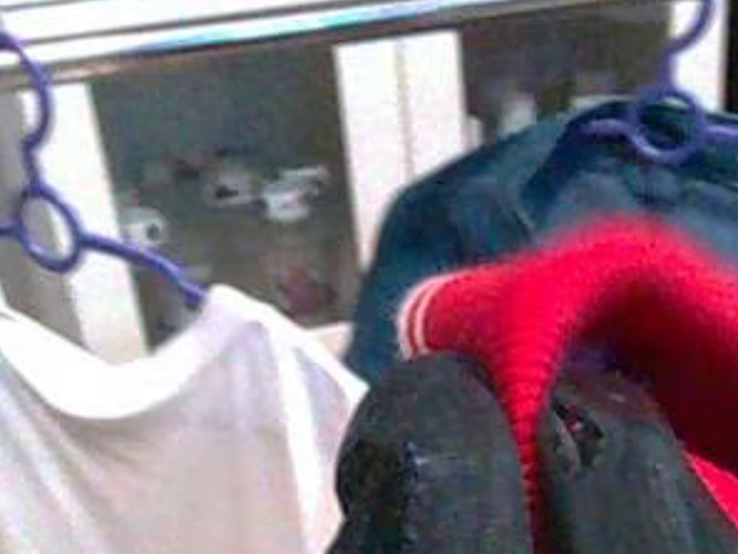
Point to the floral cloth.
I don't see the floral cloth anywhere in the frame.
Where in the image do you see a white shirt, and how far from the camera (in centimetres)?
(98, 550), 53 centimeters
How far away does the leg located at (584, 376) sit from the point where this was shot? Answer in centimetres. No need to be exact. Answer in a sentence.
There isn't a leg in this view.
